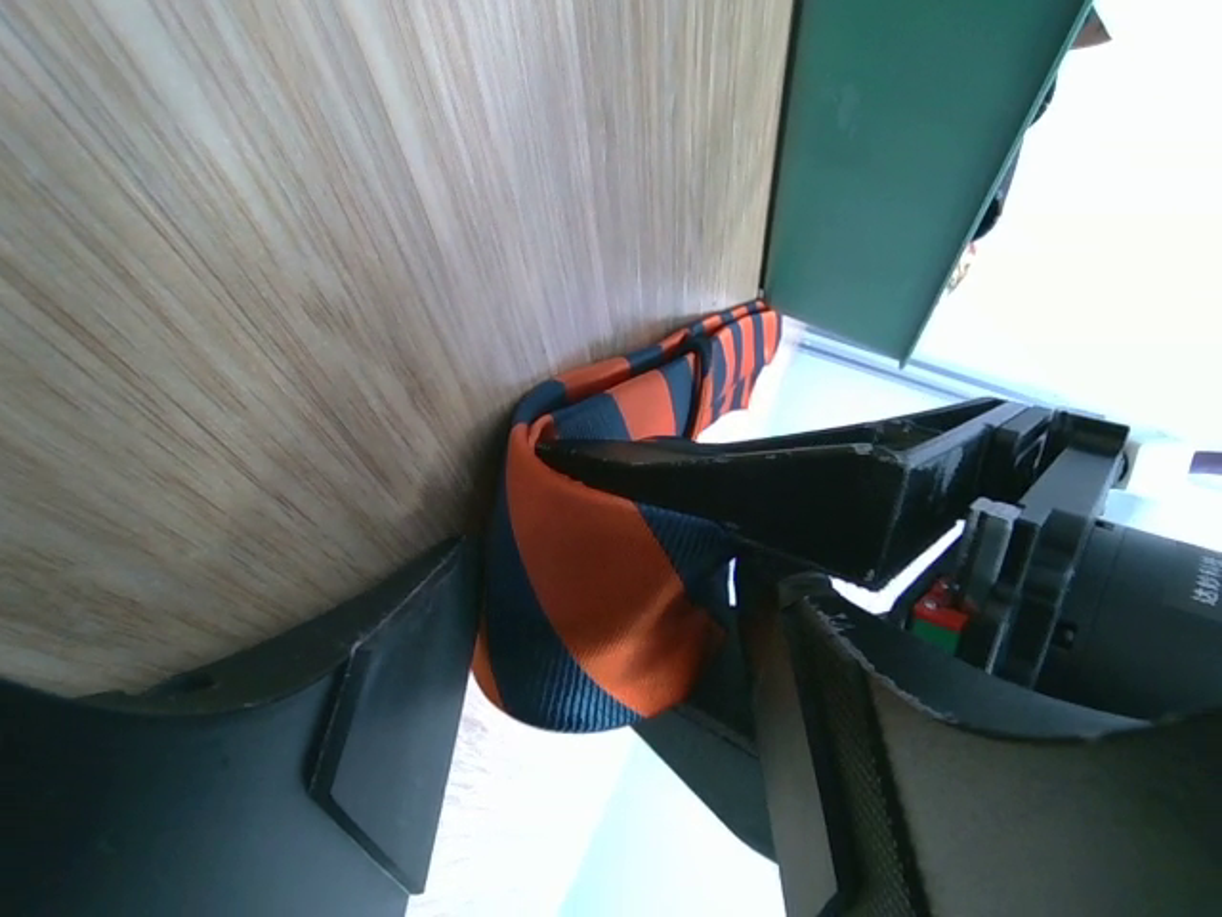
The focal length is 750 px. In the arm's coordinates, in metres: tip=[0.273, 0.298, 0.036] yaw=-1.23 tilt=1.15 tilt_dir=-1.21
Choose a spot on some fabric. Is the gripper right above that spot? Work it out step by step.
Fabric: at (600, 631)
Spot straight below the gripper: (489, 505)
Error right in the image ≈ -0.021 m, ignoring height (the point only appears right of the landing spot because of the viewpoint)
Error up in the image ≈ 0.010 m, ignoring height (the point only appears below the landing spot because of the viewpoint)
Image right, in the arm's axes = (cos(yaw), sin(yaw)) = (cos(-1.23), sin(-1.23)) = (0.334, -0.942)
Image up, in the arm's axes = (-sin(yaw), cos(yaw)) = (0.942, 0.334)
Move = error right × image right + error up × image up = -0.021 × (0.334, -0.942) + 0.010 × (0.942, 0.334) = (0.002, 0.023) m
Goal = tip + move = (0.273, 0.298) + (0.002, 0.023) = (0.275, 0.321) m
Distance to move = √(0.002² + 0.023²) = 0.023 m
Lined up (within 0.02 m)? 0.023 ≥ 0.02, so no
